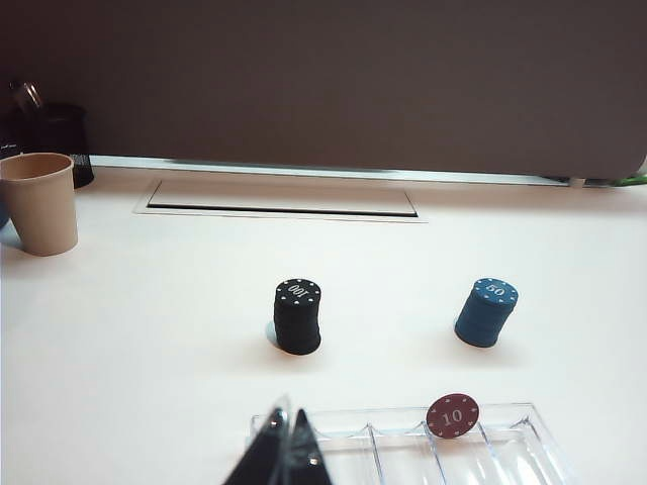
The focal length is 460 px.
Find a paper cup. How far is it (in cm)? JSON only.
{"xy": [39, 202], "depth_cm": 45.6}
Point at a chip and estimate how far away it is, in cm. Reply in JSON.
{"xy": [452, 414], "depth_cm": 31.9}
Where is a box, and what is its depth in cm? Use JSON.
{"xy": [505, 449], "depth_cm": 32.7}
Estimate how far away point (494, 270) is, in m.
0.541
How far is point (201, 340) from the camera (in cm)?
39.9
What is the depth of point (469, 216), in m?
0.665
